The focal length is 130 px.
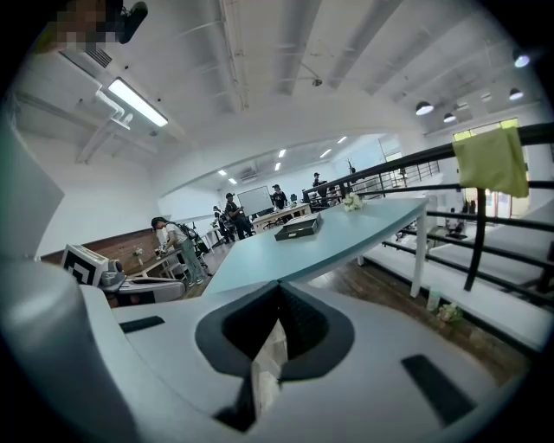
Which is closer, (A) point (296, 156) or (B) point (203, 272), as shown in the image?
(B) point (203, 272)

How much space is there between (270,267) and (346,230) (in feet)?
1.220

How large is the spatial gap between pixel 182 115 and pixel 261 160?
10.244 feet

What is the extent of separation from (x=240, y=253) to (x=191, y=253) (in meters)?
1.989

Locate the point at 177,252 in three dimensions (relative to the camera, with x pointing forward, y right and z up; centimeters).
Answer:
(225.7, -204.1, -67.2)

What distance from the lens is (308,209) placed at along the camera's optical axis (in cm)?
252.0

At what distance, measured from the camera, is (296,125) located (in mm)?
2736

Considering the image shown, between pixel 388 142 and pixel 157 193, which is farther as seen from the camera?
pixel 388 142

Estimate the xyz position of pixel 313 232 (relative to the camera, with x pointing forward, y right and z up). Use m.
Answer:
(0.657, 0.186, -0.066)

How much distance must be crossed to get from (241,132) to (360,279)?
344.3 centimetres

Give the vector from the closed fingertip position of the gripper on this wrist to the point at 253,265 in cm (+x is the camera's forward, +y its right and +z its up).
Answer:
(43.4, -9.8, -14.4)

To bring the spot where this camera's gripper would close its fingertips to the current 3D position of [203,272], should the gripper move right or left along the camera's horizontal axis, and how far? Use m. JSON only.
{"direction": "left", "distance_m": 1.431}

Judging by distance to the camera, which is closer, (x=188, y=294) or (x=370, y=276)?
(x=370, y=276)

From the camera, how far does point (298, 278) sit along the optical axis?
395 mm

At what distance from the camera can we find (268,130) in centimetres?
269.3

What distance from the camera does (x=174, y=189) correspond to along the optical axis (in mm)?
2684

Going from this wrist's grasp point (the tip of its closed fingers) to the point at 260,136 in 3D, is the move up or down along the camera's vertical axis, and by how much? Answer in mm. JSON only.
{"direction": "up", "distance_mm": 1964}

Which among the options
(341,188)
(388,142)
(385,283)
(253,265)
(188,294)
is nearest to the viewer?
(253,265)

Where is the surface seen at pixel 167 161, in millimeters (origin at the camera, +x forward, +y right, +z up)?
(2530, -2746, 1451)

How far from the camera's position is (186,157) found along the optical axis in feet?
8.461

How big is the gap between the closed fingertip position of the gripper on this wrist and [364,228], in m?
0.536

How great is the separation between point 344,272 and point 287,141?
112.45 inches

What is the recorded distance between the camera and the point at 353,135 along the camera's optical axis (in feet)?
9.726

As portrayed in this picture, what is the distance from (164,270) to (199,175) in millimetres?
2309

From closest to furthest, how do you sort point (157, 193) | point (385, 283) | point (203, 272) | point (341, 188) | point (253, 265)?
point (253, 265)
point (385, 283)
point (341, 188)
point (203, 272)
point (157, 193)

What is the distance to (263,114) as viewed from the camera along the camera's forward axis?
2634mm

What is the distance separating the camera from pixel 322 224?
0.775m
